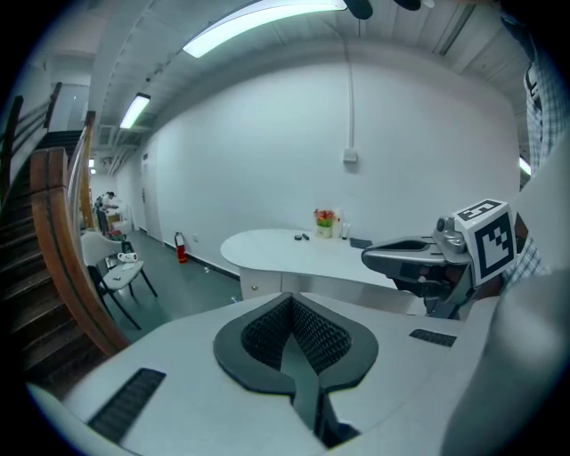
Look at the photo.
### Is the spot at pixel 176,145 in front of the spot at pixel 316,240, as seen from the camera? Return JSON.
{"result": false}

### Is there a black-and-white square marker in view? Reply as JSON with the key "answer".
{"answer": "yes"}

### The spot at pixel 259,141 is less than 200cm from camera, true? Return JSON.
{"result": true}

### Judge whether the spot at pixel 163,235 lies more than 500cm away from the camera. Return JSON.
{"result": false}

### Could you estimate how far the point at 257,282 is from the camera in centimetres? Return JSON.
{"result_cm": 63.0}

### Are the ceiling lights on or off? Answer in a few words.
They are on

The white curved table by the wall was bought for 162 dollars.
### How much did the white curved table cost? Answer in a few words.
162 dollars

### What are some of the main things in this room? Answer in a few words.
Staircase, chair, white table, flowers, ceiling lights

